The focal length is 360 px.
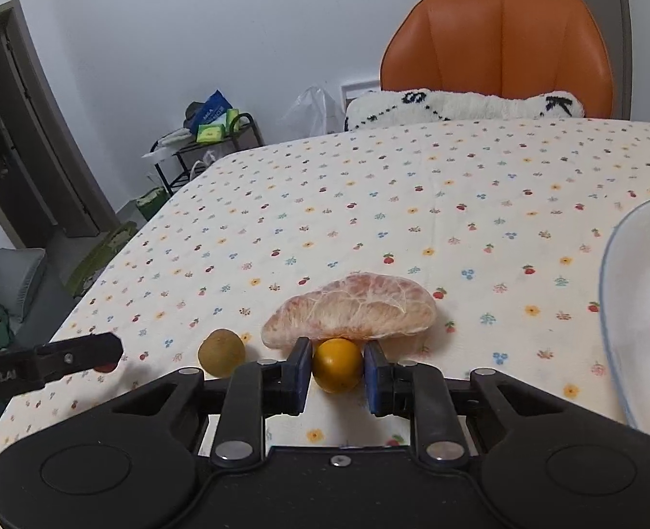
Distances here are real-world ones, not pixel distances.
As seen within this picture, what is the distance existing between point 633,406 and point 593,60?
0.582 meters

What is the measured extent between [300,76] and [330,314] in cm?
167.1

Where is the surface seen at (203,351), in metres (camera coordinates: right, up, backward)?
(-0.067, -0.048, -0.187)

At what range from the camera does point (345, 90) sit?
5.015 ft

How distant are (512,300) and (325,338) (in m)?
0.101

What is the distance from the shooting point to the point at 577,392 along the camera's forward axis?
4.92 inches

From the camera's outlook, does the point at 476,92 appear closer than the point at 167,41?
Yes

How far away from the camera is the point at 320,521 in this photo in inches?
1.63

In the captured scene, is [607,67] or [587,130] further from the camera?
[607,67]

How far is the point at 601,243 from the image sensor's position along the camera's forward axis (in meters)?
0.180

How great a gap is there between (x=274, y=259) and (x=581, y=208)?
230 mm

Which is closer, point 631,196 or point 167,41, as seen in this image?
point 631,196

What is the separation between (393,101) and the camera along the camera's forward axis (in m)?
0.643

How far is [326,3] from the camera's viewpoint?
127.8cm

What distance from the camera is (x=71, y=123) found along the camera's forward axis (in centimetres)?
195.5

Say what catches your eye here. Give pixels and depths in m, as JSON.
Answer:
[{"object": "brown round fruit", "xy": [222, 352], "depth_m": 0.183}, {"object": "small orange fruit", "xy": [338, 364], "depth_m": 0.130}, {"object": "orange chair", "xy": [499, 43], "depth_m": 0.550}, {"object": "fluffy white cushion", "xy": [465, 108], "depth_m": 0.562}, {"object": "peeled pomelo segment", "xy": [354, 309], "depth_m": 0.176}, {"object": "white bowl", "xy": [639, 270], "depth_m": 0.129}]

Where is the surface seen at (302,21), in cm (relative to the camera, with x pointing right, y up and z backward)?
(-11.3, 109.5, -136.4)

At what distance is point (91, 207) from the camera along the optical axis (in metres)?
2.331
